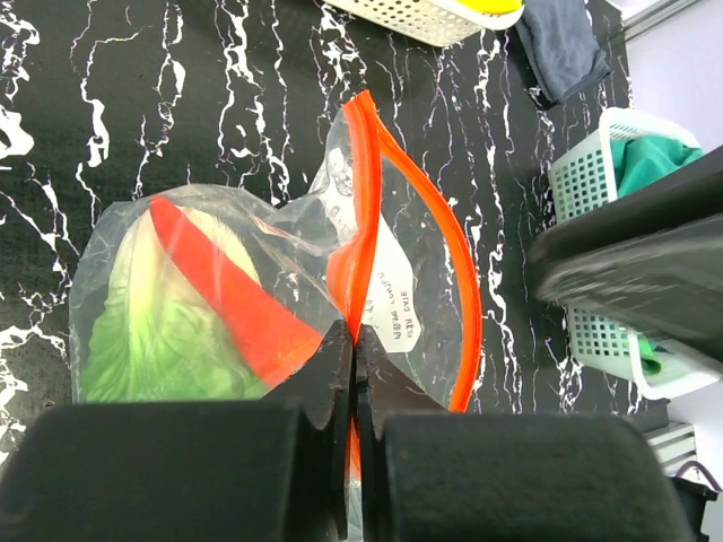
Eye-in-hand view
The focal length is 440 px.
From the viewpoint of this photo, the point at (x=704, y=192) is 14.9 cm away.
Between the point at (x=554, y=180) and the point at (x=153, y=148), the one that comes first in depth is the point at (x=153, y=148).
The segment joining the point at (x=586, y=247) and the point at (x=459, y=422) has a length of 15.5 cm.
